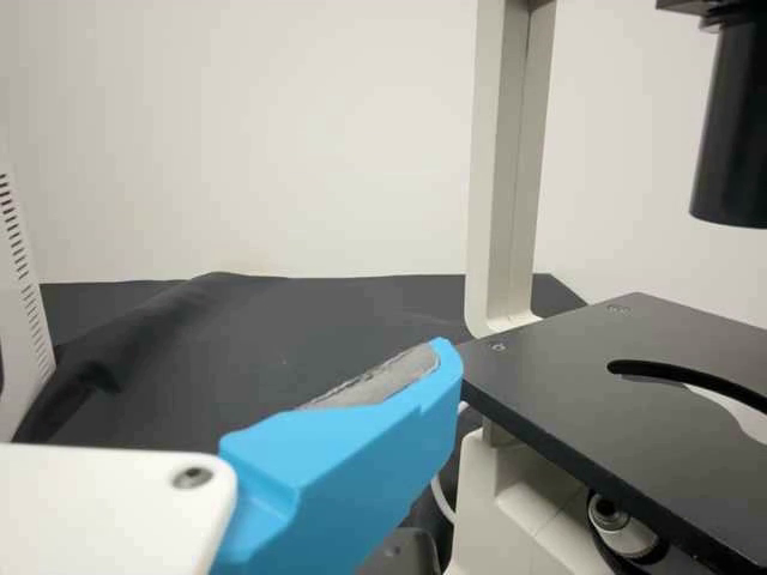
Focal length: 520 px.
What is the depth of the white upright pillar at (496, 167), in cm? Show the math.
True size ≈ 4.4 cm
Edges: (470, 166), (540, 170)
Size in the image = sqrt((540 - 470)^2 + (170 - 166)^2) = 70 px
Depth = focal length * true size / size in the image = 520 * 4.4 / 70 = 32.7 cm
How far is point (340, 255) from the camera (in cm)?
104.3
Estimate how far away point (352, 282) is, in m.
1.02
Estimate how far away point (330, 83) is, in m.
0.93
